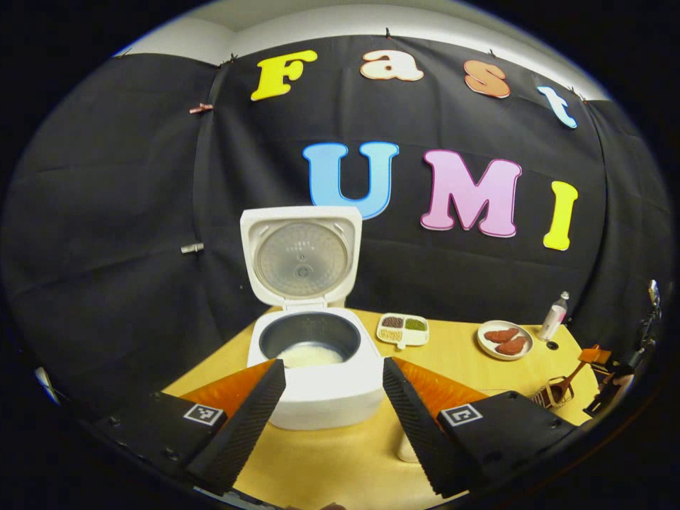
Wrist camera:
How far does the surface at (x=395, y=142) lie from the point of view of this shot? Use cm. The camera is 65.7 cm from the surface at (x=395, y=142).
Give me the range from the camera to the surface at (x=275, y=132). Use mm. It's about 738 mm away.
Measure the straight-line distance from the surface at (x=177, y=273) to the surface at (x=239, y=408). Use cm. About 93.8 cm apart.
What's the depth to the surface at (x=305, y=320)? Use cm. Around 49.9 cm.
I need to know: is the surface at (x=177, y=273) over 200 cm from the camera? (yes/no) No
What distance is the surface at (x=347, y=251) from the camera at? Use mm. It's about 472 mm away.
